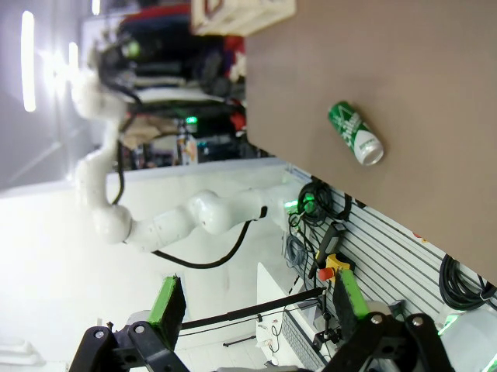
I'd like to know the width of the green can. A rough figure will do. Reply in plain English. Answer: The true width of the green can is 5 cm.
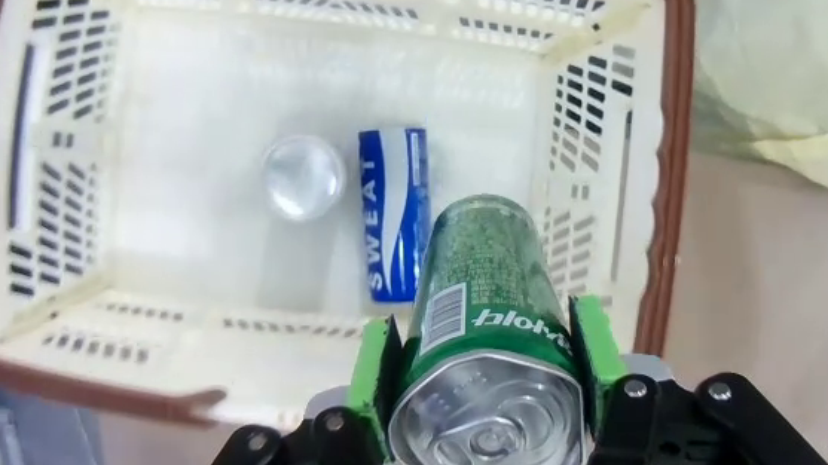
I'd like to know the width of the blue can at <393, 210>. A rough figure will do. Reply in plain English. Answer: The true width of the blue can at <393, 210> is 5 cm.
